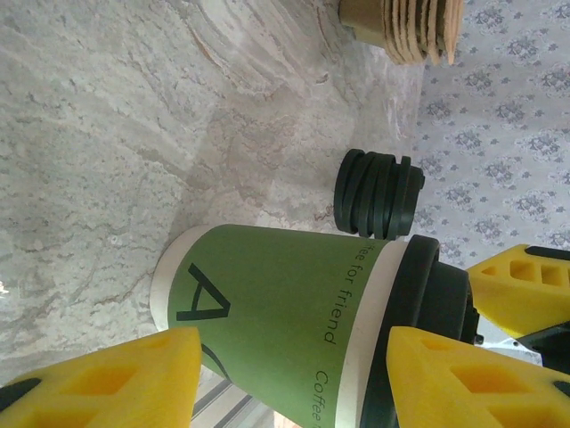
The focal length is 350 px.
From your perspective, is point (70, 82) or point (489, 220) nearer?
point (70, 82)

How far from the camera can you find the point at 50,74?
0.11 metres

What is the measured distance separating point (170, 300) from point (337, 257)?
0.08 m

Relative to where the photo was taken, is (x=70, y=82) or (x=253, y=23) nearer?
(x=70, y=82)

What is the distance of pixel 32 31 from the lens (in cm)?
10.0

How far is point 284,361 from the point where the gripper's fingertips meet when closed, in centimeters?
2.2

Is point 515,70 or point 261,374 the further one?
point 515,70

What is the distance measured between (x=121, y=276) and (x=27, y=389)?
8.5cm

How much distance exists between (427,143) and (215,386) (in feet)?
2.23

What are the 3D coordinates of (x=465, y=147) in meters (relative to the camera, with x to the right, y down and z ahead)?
(0.361, -0.137, 0.712)

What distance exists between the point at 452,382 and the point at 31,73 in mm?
134

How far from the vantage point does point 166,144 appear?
151 mm

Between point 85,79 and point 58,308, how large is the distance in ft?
0.26

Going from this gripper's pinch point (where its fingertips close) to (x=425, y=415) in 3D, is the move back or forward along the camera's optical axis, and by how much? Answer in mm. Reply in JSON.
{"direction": "back", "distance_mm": 24}

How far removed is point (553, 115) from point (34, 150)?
79.0 cm

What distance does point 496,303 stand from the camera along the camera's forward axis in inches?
6.83

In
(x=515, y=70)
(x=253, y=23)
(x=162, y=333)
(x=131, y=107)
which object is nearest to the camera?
(x=162, y=333)

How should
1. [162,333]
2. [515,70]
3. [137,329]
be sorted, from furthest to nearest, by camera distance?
1. [515,70]
2. [137,329]
3. [162,333]

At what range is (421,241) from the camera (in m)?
0.12

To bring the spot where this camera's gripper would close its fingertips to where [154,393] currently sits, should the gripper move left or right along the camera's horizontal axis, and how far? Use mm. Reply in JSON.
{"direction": "left", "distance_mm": 26}

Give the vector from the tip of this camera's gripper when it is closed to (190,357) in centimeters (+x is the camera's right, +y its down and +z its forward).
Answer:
(-2.6, 0.0, -0.8)

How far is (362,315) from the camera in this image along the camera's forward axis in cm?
10.4

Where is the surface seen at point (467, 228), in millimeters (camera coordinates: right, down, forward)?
(371, 30, 726)

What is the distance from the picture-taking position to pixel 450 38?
25.2 cm

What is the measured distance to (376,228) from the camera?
339 millimetres

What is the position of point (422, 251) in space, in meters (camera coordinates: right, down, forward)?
(0.044, 0.012, 0.116)

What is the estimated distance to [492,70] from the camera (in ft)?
2.21
